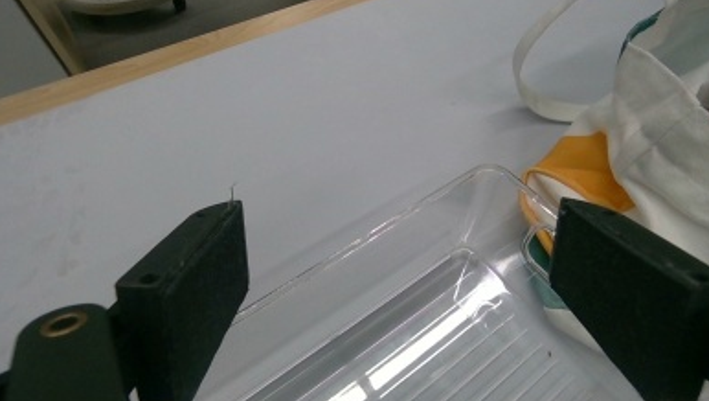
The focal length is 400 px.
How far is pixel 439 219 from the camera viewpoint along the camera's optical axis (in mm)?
267

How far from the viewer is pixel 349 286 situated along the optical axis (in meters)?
0.24

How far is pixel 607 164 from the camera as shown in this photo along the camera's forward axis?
245 millimetres

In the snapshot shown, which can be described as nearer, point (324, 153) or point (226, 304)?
point (226, 304)

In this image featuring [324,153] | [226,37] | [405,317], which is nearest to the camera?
[405,317]

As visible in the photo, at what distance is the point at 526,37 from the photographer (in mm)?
286

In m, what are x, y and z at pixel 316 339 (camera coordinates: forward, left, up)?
(0.219, 0.021, -0.076)

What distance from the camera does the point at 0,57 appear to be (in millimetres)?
1098

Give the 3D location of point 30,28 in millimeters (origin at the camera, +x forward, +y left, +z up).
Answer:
(1098, 894, 474)

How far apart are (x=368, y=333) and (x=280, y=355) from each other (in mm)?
49

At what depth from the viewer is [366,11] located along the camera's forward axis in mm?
447

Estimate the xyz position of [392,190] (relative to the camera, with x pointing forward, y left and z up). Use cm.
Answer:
(28.5, -2.7, 0.7)

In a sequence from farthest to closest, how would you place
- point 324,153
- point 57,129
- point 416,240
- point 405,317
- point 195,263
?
point 57,129 > point 324,153 > point 416,240 > point 405,317 > point 195,263

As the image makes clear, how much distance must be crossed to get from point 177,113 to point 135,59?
13.8 cm

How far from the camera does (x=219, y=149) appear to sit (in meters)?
0.32

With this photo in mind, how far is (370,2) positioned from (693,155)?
380 millimetres

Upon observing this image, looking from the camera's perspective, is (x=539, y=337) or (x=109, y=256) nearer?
(x=539, y=337)

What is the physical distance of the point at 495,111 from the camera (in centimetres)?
33.4

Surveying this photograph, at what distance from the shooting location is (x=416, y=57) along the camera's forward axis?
0.39m

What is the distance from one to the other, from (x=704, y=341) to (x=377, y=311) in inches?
6.90

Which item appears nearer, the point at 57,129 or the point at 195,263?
the point at 195,263

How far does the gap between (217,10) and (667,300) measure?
1909 mm

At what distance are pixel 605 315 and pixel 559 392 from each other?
0.486 feet
